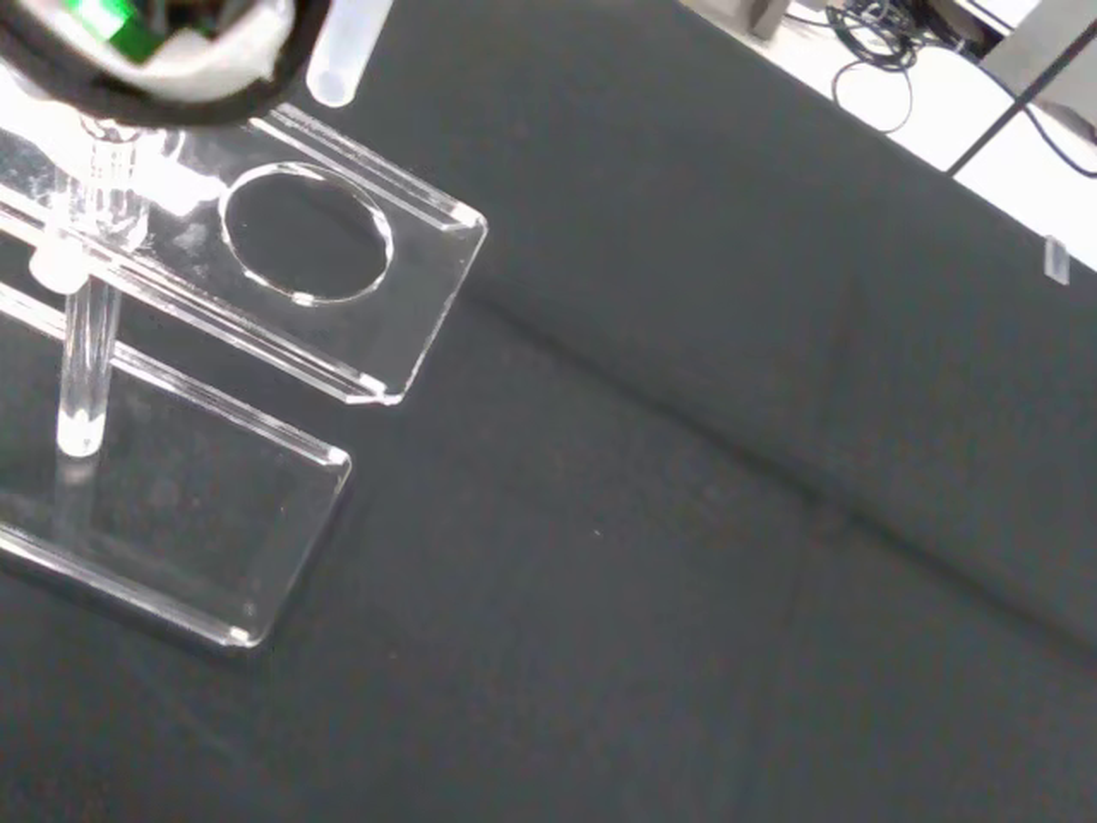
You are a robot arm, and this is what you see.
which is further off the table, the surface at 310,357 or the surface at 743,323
the surface at 310,357
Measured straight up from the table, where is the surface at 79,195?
0.184 meters
